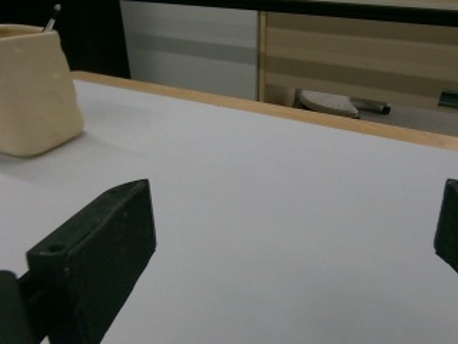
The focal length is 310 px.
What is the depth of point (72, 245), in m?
0.060
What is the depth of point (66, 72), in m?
0.314
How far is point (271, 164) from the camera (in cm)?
31.2
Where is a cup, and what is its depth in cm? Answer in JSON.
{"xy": [22, 86], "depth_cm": 27.8}
